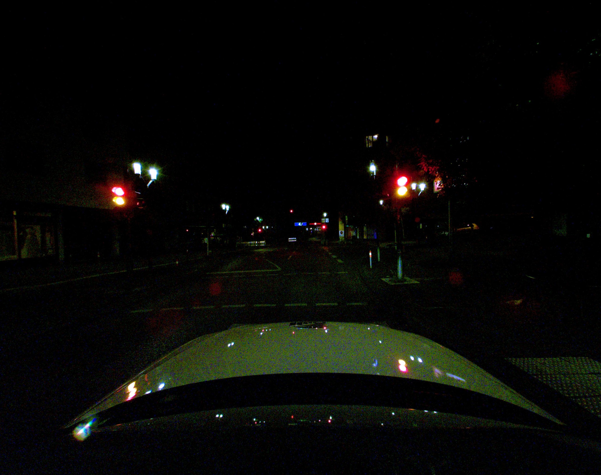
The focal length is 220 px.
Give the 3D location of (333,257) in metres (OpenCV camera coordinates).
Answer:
(1.90, 1.43, 15.13)

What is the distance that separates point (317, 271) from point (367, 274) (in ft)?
7.37

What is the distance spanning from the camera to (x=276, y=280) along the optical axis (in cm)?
788

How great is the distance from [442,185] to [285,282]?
5.23 m

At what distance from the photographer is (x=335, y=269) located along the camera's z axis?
9818 millimetres

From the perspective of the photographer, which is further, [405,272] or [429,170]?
[405,272]

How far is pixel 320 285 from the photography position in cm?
684

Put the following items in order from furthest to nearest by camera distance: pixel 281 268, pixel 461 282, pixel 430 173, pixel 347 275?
pixel 281 268
pixel 347 275
pixel 461 282
pixel 430 173

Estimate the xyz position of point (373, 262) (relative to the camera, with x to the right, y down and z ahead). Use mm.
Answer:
(3518, 1315, 11439)

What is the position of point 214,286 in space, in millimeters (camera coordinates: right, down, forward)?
(-2960, 1626, 7340)

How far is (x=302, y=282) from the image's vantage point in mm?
7330

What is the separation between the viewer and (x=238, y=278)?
847cm

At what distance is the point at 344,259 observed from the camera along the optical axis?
44.9ft

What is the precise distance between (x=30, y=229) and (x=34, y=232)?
0.33 m

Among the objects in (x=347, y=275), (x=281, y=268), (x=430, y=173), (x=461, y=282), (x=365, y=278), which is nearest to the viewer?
(x=430, y=173)

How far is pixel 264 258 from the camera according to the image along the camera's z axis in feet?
55.1

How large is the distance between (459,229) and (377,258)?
19801mm

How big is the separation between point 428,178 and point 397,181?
3.20ft

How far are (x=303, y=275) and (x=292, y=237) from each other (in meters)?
51.8

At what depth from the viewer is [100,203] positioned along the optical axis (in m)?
14.9

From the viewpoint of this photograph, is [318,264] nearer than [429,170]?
No

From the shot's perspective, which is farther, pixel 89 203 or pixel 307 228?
pixel 307 228

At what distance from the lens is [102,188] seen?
49.5 ft
